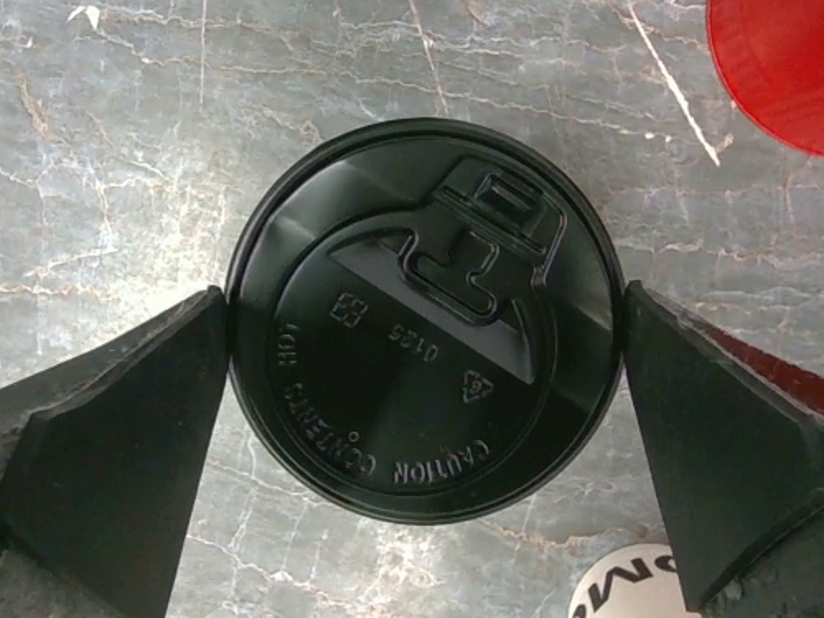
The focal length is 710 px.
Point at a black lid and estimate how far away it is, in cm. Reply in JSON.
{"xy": [427, 280], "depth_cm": 14.6}
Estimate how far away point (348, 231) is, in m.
0.146
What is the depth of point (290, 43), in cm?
26.8
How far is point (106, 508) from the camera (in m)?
0.094
